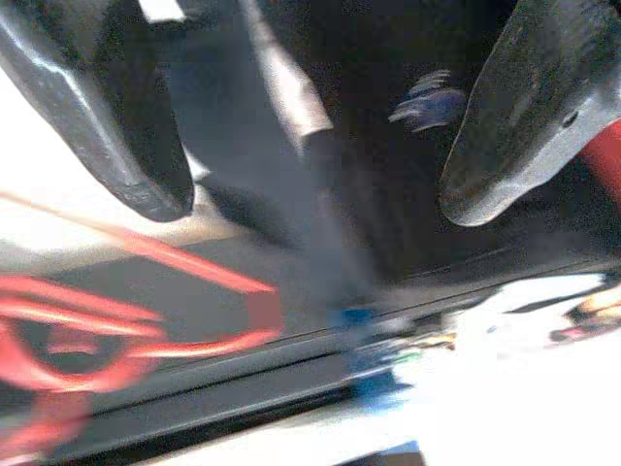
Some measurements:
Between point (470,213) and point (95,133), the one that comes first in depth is point (95,133).
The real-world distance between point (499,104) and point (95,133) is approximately 7.2 centimeters.
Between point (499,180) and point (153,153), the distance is 6.9 centimeters.
